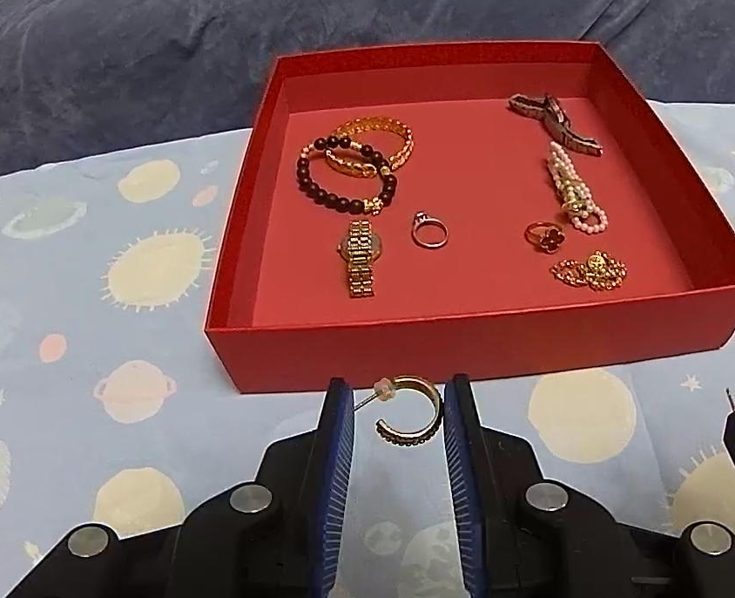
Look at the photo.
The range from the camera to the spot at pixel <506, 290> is 0.268 meters.
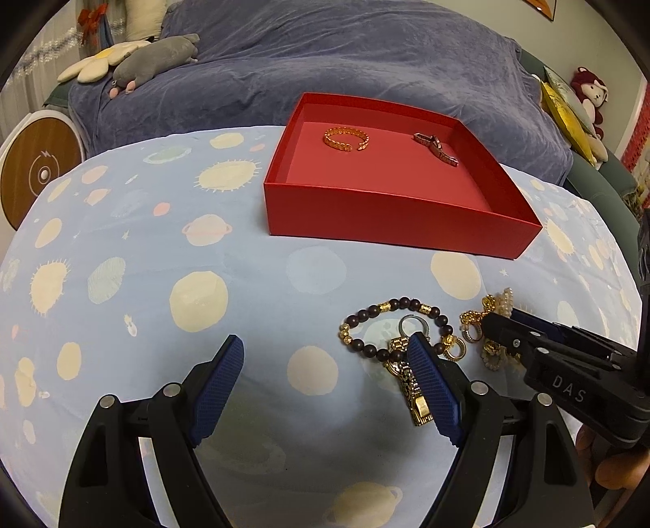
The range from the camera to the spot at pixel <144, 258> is 0.169 meters.
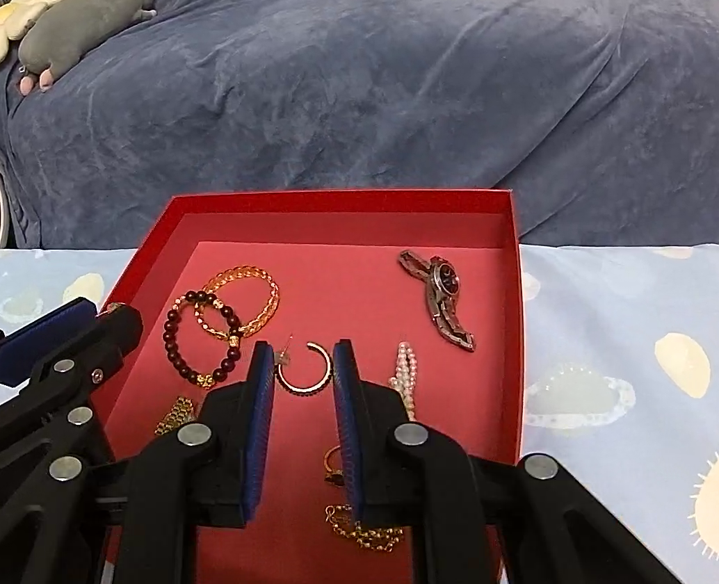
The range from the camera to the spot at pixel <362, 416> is 0.091 meters.
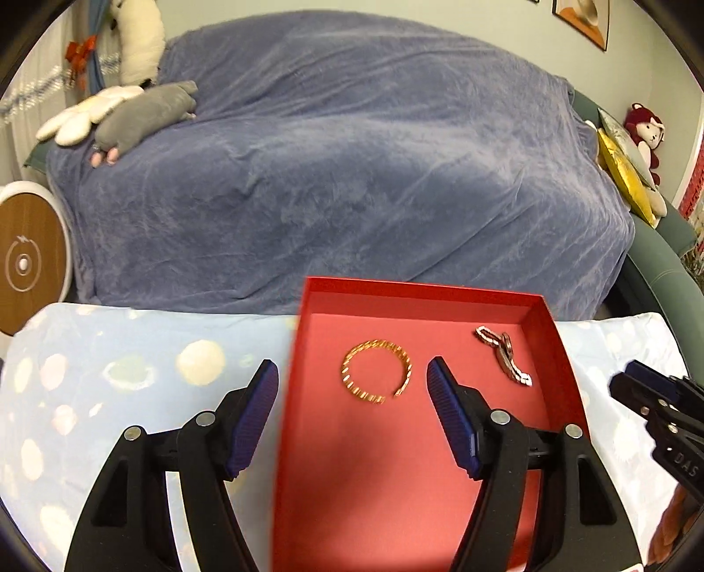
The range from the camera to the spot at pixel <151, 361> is 0.205 meters.
